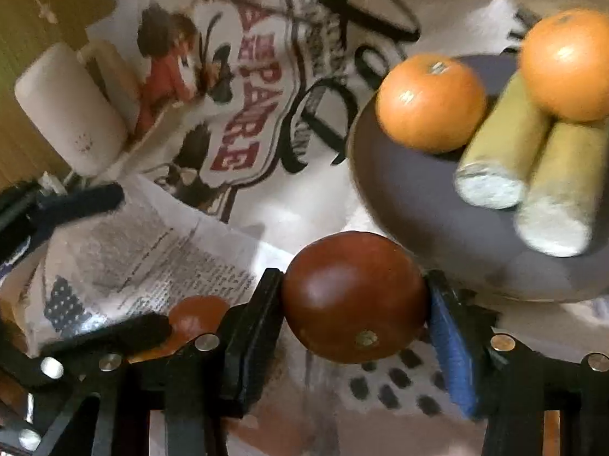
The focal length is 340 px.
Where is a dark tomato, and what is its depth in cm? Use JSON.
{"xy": [353, 294], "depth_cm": 9.7}
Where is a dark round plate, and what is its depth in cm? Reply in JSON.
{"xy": [405, 188], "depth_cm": 18.3}
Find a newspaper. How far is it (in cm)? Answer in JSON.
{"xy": [277, 178], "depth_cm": 22.0}
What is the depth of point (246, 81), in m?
0.282
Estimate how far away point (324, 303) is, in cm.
9.8
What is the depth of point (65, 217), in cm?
13.0
